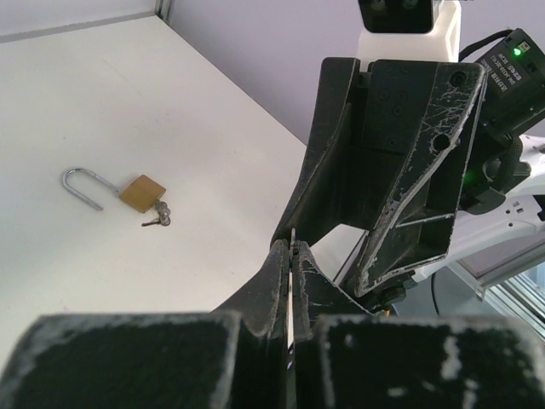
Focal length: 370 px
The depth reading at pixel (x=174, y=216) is 23.7 inches.
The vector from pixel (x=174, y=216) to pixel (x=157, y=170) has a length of 3.6 inches.
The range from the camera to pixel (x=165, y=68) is 31.4 inches.
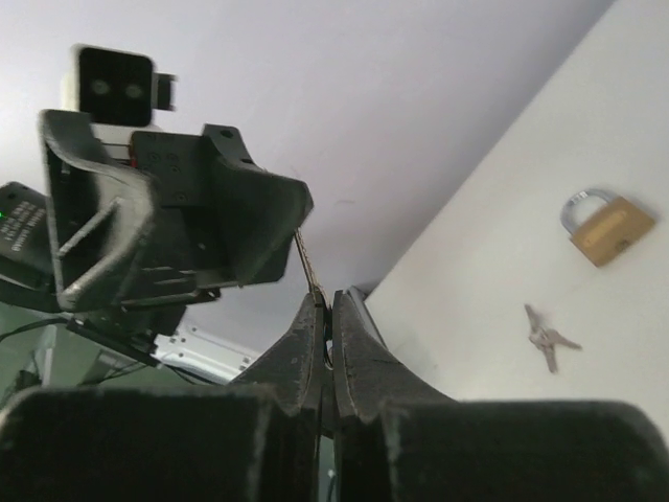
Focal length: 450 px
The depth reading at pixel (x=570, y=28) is 28.3 inches.
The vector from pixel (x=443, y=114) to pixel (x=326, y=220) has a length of 10.3 inches.
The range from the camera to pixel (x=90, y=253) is 7.4 inches.
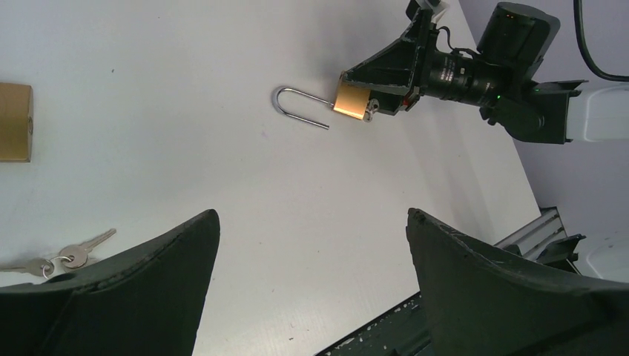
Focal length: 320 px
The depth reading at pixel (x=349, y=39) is 19.8 inches.
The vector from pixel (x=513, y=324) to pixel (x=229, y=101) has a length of 14.1 inches.
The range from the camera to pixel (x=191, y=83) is 14.0 inches.
